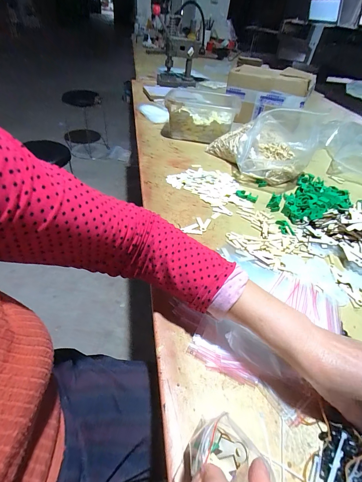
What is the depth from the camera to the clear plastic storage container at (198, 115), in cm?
88.3
